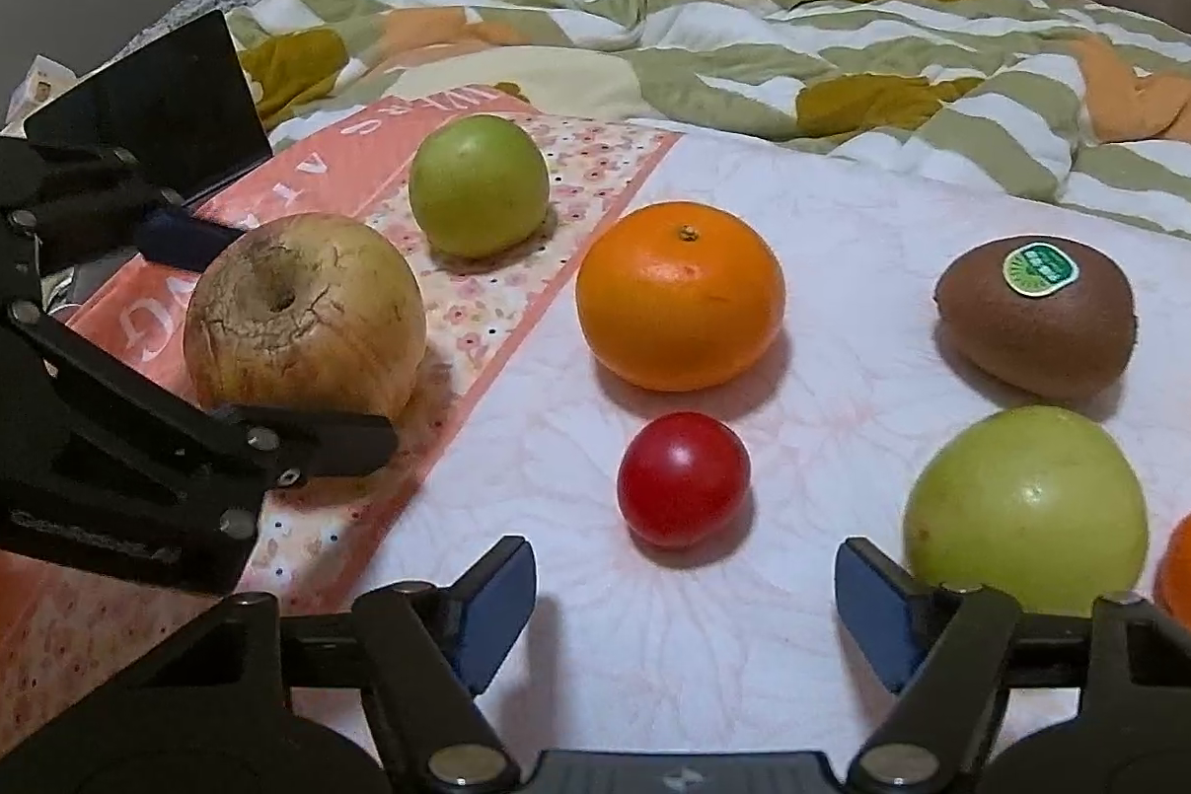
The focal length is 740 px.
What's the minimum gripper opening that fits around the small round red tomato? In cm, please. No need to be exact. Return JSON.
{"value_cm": 3}
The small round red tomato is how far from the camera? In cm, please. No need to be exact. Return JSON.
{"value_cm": 17}
